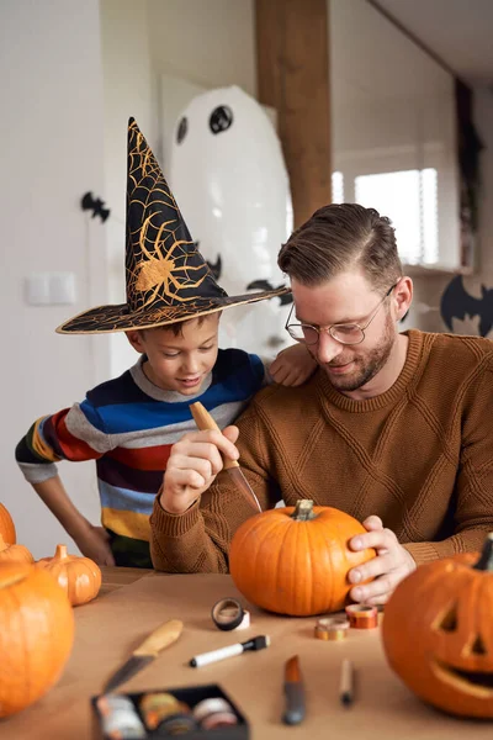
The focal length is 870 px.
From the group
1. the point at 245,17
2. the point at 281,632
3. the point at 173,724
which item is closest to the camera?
the point at 173,724

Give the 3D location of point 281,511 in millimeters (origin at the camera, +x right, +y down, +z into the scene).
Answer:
(48, 193, 1194)

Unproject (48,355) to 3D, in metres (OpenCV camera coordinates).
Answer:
(-0.71, -0.05, 3.12)

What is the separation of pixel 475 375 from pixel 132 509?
716 millimetres

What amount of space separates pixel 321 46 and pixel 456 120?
2.22m

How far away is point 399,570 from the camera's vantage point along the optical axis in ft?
3.71

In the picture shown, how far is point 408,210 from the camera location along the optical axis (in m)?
4.69

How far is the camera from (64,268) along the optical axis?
10.1 feet

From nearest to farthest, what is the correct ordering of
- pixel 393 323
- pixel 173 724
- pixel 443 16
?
pixel 173 724, pixel 393 323, pixel 443 16

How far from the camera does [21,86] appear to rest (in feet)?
10.3

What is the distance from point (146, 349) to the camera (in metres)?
1.62

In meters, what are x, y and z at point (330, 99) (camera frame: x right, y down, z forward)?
(0.35, -1.13, 3.65)

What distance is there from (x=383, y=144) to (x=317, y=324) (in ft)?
10.5

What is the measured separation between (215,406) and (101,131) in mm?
1641

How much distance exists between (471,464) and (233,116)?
6.15 ft

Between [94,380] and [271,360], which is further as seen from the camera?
[94,380]

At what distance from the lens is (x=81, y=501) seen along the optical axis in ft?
10.1

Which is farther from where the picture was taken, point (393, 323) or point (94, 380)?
point (94, 380)

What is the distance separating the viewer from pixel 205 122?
2.97 metres

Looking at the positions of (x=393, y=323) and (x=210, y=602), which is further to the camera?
(x=393, y=323)

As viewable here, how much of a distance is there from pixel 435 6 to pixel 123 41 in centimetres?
194

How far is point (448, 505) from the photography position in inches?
58.4

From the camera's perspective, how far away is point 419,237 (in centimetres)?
478
